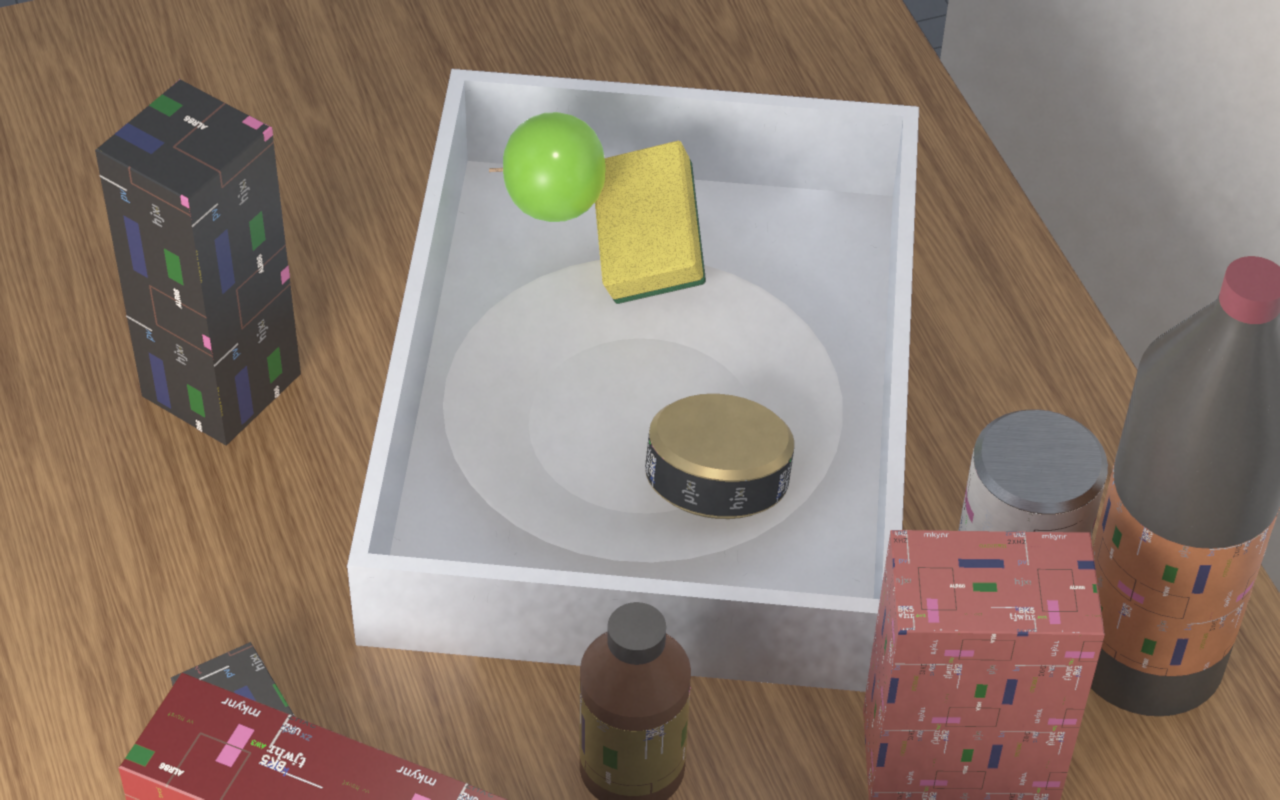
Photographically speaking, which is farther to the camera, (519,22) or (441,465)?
(519,22)

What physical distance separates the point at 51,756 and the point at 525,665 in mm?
265

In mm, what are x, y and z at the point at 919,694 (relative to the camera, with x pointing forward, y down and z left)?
(1342, 150, -143)

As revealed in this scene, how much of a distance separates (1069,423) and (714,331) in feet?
0.86

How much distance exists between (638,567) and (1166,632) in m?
0.31

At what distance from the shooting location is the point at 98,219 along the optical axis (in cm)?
170.1

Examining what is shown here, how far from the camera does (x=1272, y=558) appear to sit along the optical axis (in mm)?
1869

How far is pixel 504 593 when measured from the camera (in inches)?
56.59

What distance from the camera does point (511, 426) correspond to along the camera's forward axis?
1582mm

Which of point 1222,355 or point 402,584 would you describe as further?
point 402,584

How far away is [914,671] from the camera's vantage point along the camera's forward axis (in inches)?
52.21

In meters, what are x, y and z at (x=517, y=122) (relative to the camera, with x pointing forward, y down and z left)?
(1.707, -0.180, 0.080)

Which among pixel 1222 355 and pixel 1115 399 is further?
pixel 1115 399

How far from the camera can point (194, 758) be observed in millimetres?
1125

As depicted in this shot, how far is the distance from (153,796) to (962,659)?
41.8 cm

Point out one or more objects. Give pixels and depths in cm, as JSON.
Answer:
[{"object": "plate", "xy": [598, 392], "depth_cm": 160.5}, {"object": "box", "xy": [980, 664], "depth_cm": 132.1}]

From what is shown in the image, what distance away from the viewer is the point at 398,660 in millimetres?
1483

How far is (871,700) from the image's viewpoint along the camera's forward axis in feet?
4.67
